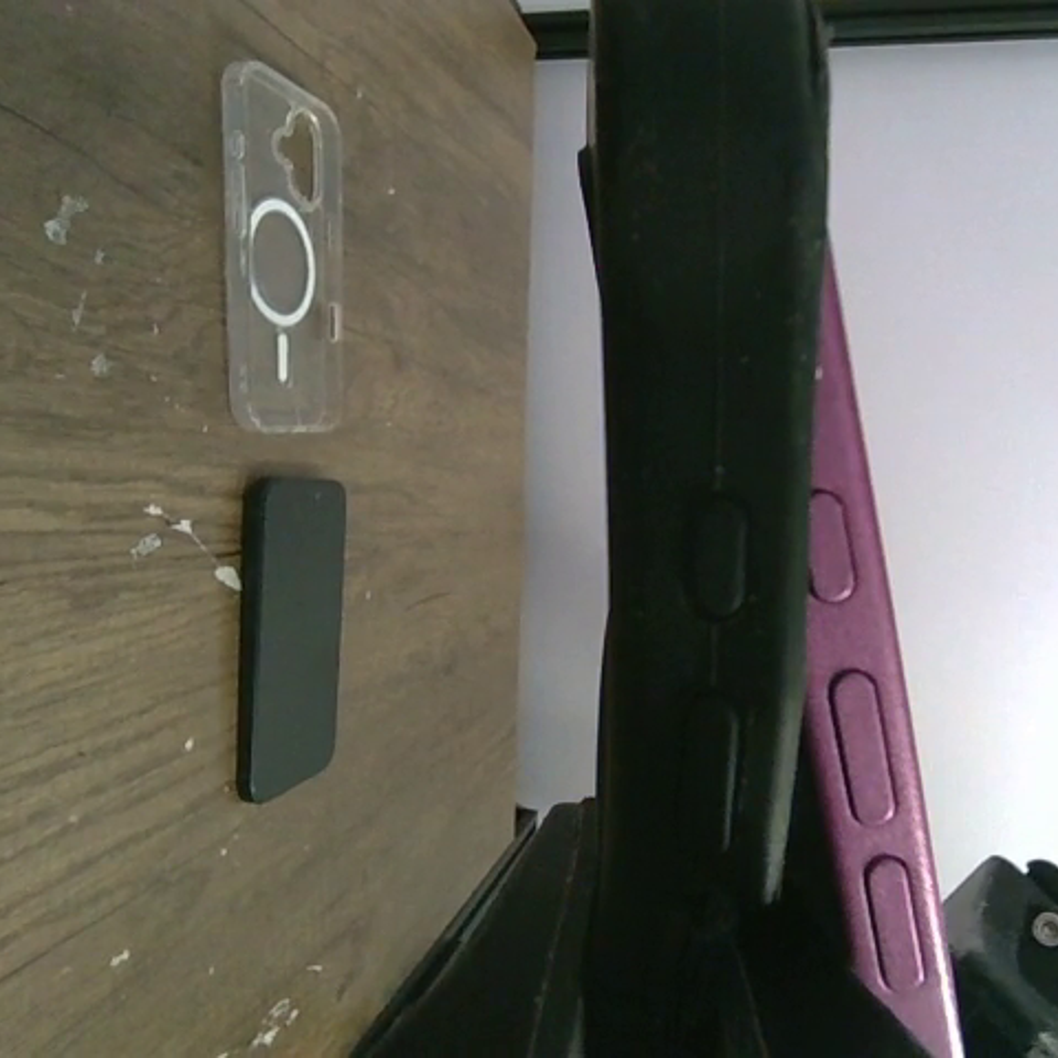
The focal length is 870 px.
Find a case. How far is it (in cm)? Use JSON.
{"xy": [281, 181], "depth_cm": 38.6}
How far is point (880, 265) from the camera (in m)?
0.763
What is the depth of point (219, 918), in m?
0.371
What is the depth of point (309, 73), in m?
0.407
